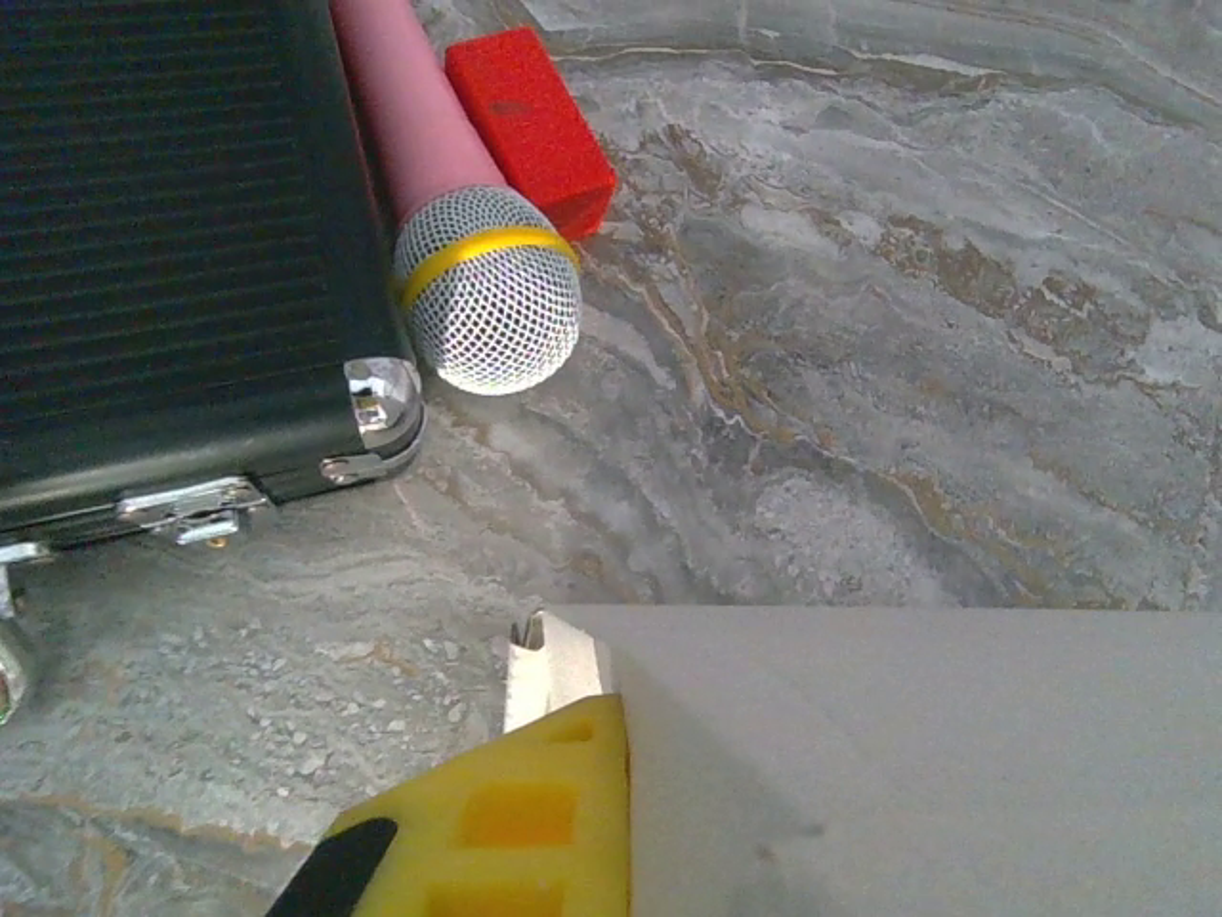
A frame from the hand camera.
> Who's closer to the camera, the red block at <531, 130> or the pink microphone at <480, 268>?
The pink microphone
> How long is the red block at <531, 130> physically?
About 6.7 cm
